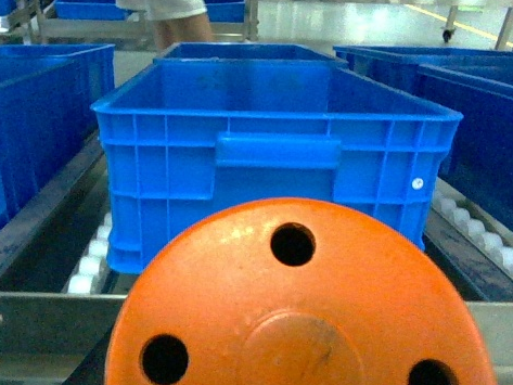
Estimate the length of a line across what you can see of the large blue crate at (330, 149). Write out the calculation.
Physical size ≈ 30.1 cm
Edges: (108, 171), (451, 138)
Apparent size = √((451 - 108)² + (171 - 138)²) = 345 px
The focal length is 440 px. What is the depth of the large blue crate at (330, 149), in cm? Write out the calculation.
Depth = focal length × physical size / apparent size = 440 × 30.1 / 345 = 38.4 cm
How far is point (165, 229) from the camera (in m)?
0.409
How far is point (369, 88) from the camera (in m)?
0.590
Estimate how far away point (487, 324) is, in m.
0.377
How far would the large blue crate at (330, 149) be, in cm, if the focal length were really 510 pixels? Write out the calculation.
Depth = focal length × physical size / apparent size = 510 × 30.1 / 345 = 44.5 cm
